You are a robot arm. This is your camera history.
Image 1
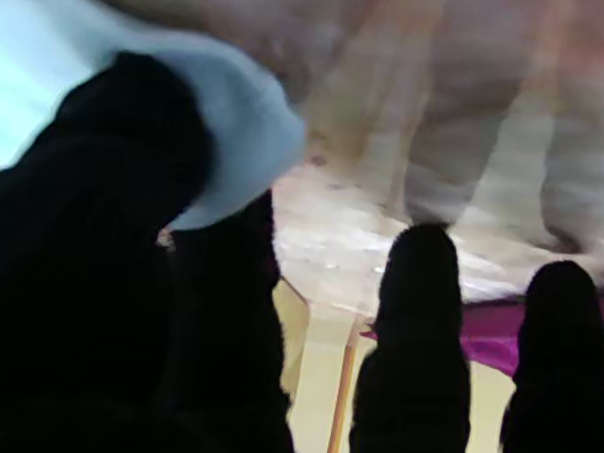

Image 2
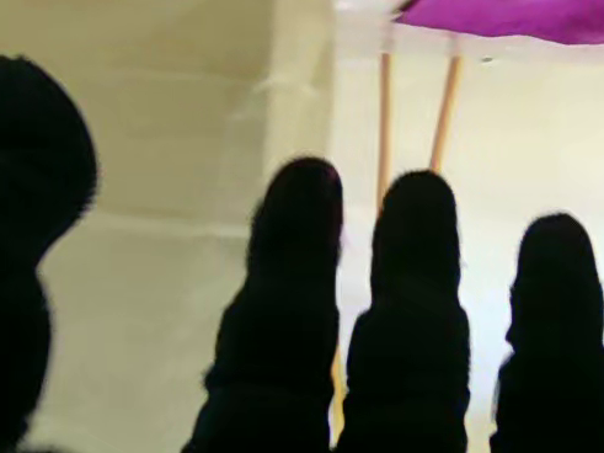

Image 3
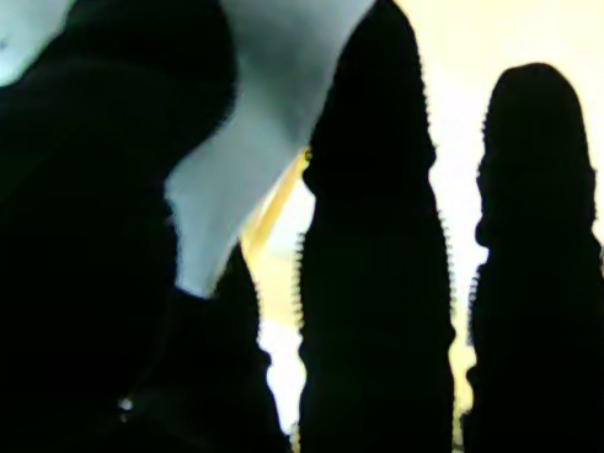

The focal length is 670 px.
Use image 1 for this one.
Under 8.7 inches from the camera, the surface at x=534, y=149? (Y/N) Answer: Y.
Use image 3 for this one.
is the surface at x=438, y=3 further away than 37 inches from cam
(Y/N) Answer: N.
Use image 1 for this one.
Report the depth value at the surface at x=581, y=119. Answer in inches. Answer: Estimated at 3.4 inches.
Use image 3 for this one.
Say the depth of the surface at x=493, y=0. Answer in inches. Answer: About 23.2 inches.
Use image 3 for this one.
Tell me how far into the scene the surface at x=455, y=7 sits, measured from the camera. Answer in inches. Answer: Depth: 23.7 inches.
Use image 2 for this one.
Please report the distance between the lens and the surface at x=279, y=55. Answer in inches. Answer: Its depth is about 9.9 inches.
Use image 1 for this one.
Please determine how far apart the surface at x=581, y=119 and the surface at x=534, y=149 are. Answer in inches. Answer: About 0.5 inches apart.
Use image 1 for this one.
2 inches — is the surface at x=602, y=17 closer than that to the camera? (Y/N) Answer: N.
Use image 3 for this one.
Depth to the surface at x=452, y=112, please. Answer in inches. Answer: Looks like 24.6 inches.
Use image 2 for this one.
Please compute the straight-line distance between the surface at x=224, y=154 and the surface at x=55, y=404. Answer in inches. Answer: Estimated: 4.6 inches.
